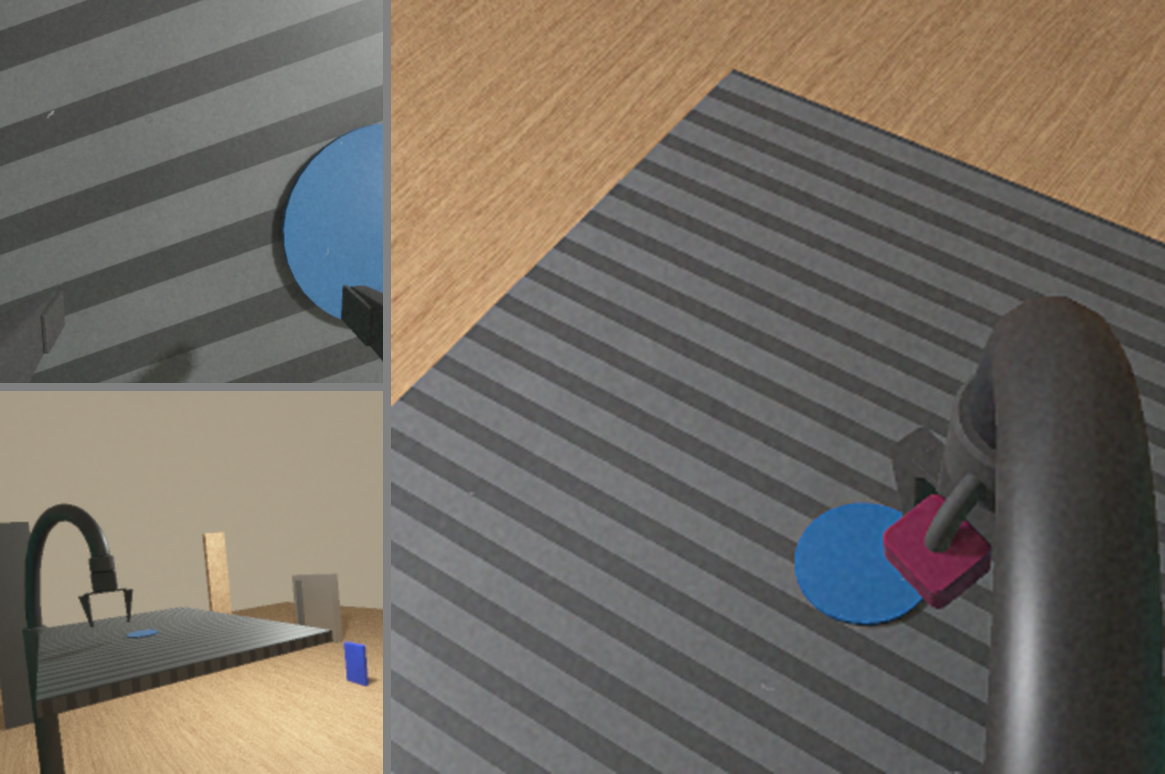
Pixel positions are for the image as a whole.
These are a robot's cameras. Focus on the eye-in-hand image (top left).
**distance camera the surface at 376,359
(Unit: centimetres) Just the number.**
19.8

**Would you say the surface at 97,79 sits under 7cm away from the camera? True or false?**
False

**Where along the depth axis is the surface at 282,104, counting from the camera? (Unit: centimetres) Just the number.**
17.8

**Next, the distance between the surface at 97,79 and the surface at 282,104. (Unit: centimetres) Just the number.**
8.2

